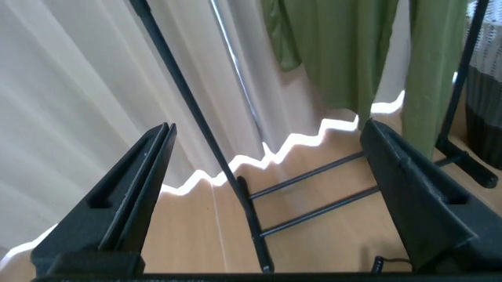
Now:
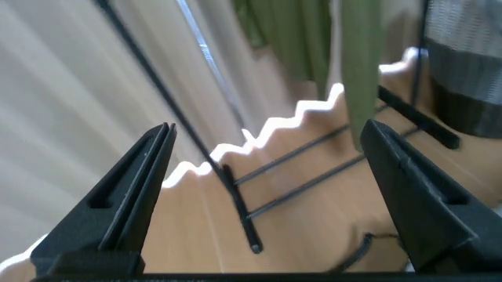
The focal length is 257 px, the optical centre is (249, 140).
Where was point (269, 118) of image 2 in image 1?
[290, 134]
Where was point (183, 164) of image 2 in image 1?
[198, 172]
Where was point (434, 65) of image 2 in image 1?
[471, 93]
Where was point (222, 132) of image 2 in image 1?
[240, 144]
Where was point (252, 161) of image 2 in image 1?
[269, 176]
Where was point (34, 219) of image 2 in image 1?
[48, 213]
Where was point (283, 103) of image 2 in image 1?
[308, 123]
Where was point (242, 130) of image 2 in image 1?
[262, 143]
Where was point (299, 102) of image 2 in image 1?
[322, 120]
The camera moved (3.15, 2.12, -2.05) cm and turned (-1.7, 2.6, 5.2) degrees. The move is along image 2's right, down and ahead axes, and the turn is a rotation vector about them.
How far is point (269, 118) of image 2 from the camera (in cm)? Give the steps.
Same point in image 1: (290, 134)
Lens distortion: small
With the camera's turn undone = (290, 134) rotated by (1.7, -2.6, -5.2) degrees = (277, 123)
Shift in x = 277 - 269 = 8 px, too small to triangulate
Estimated depth ≈ 103.1 cm
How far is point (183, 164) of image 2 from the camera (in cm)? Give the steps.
Same point in image 1: (198, 172)
Lens distortion: small
With the camera's turn undone = (198, 172) rotated by (1.7, -2.6, -5.2) degrees = (189, 170)
Shift in x = 189 - 183 = 6 px, too small to triangulate
Estimated depth ≈ 106.1 cm
